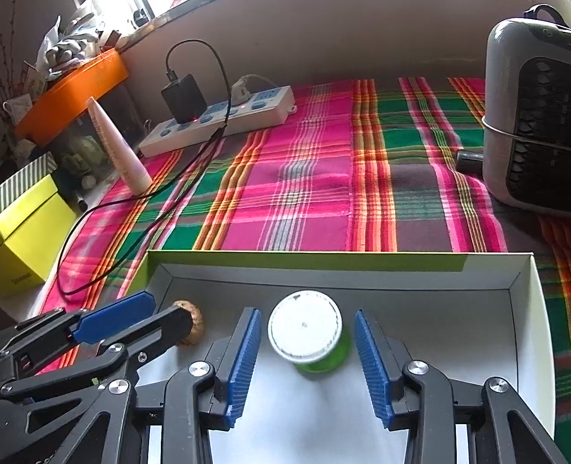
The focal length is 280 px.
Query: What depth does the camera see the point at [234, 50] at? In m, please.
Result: The point at [234, 50] has a depth from the camera of 0.415m.
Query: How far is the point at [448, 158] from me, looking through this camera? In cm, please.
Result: From where the picture was taken, the point at [448, 158] is about 20.6cm away.
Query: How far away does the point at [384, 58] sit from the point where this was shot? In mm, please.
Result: The distance from the camera to the point at [384, 58] is 370mm.
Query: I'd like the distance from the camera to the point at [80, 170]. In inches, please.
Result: Along the camera's viewing axis, the point at [80, 170] is 17.1in out.
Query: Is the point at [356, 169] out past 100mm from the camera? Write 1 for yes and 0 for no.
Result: 1
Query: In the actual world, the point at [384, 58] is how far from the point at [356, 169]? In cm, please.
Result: The point at [384, 58] and the point at [356, 169] are 28.9cm apart.
